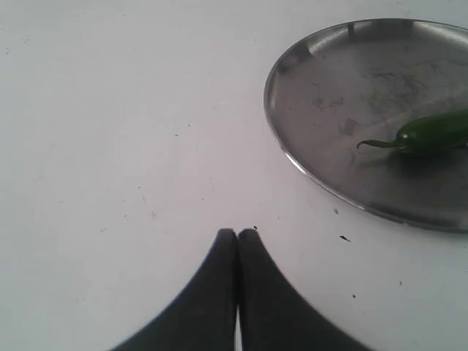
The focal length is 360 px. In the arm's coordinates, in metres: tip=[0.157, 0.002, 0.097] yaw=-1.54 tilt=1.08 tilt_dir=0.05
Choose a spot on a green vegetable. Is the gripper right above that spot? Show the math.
Green vegetable: at (431, 134)
Going straight down, the gripper lands at: (240, 340)
Error right in the picture ≈ 0.139 m
Error up in the picture ≈ 0.133 m
Picture right, in the arm's axes = (cos(yaw), sin(yaw)) = (cos(-1.54), sin(-1.54)) = (0.031, -1.000)
Picture up, in the arm's axes = (-sin(yaw), cos(yaw)) = (1.000, 0.031)
Move = error right × picture right + error up × picture up = 0.139 × (0.031, -1.000) + 0.133 × (1.000, 0.031) = (0.137, -0.135) m
Goal = tip + move = (0.157, 0.002) + (0.137, -0.135) = (0.294, -0.133) m
Length of the move = √(0.137² + (-0.135)²) = 0.192 m
Lined up (within 0.02 m)? 0.192 ≥ 0.02, so no
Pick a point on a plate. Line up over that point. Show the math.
Plate: at (356, 80)
Going straight down, the gripper lands at: (240, 340)
Error right in the picture ≈ 0.112 m
Error up in the picture ≈ 0.230 m
Picture right, in the arm's axes = (cos(yaw), sin(yaw)) = (cos(-1.54), sin(-1.54)) = (0.031, -1.000)
Picture up, in the arm's axes = (-sin(yaw), cos(yaw)) = (1.000, 0.031)
Move = error right × picture right + error up × picture up = 0.112 × (0.031, -1.000) + 0.230 × (1.000, 0.031) = (0.233, -0.105) m
Goal = tip + move = (0.157, 0.002) + (0.233, -0.105) = (0.390, -0.103) m
Length of the move = √(0.233² + (-0.105)²) = 0.256 m
Lined up before the move (within 0.02 m)? 0.256 ≥ 0.02, so no
